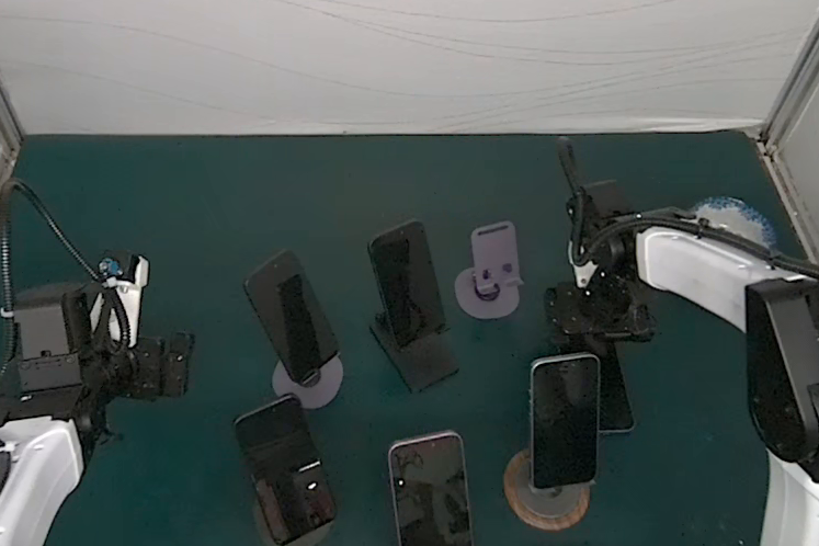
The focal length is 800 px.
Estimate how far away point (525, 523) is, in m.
0.867
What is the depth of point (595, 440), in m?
0.818
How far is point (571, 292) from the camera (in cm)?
94.0
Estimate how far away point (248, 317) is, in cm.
87.7
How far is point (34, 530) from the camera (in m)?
0.525
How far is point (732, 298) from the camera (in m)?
0.626
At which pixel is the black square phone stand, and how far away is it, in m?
(422, 354), 0.993 m
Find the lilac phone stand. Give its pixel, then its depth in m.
(490, 288), 1.007 m
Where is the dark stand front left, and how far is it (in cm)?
(313, 537), 82.6 cm
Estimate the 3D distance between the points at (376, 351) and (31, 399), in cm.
46.5
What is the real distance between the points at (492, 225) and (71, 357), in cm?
51.6
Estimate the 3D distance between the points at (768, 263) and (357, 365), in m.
0.517
